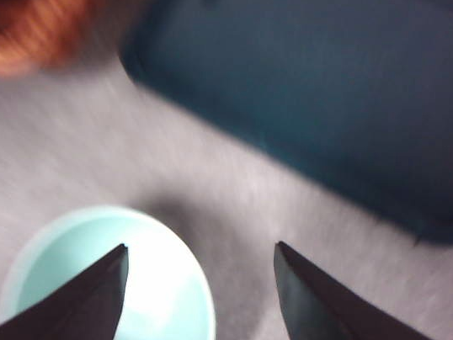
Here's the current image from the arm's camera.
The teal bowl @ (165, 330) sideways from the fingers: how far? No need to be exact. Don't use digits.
two centimetres left

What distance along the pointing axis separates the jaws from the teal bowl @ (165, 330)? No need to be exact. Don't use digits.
eight centimetres

